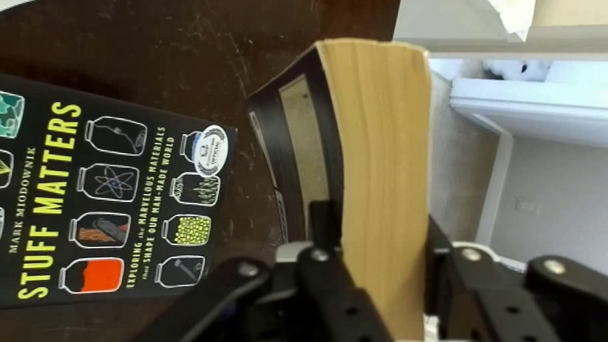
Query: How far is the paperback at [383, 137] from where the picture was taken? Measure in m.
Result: 0.134
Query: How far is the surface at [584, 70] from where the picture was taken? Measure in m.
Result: 2.395
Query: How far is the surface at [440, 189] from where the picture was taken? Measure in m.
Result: 2.795
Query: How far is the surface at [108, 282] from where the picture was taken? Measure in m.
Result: 0.350
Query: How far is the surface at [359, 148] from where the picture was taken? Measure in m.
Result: 0.133
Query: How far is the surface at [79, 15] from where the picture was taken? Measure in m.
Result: 0.328
